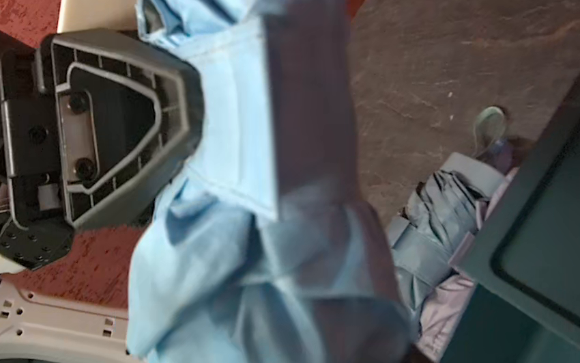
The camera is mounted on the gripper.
Q: Looking at this photo, what's the depth of point (448, 136)?
A: 0.566m
Q: What is the depth value of point (69, 113)?
A: 0.145m
Q: Which is the more distant of point (330, 4) and point (416, 204)?
A: point (416, 204)
Q: Who's farther from the camera here, point (164, 217) or point (68, 69)?
A: point (68, 69)
Q: How long would a straight line from point (448, 136) to point (68, 69) be?
A: 0.488m
Q: what depth is point (512, 51) at
A: 0.556m
